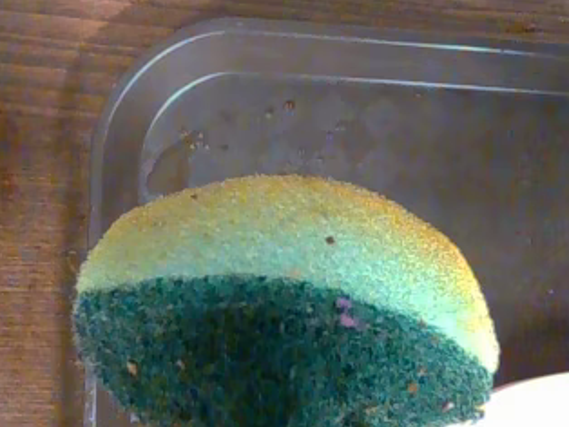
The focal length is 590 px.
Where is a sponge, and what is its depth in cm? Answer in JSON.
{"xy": [285, 324], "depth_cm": 7.2}
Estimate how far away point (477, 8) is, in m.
0.22
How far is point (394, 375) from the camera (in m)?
0.08
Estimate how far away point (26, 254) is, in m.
0.20
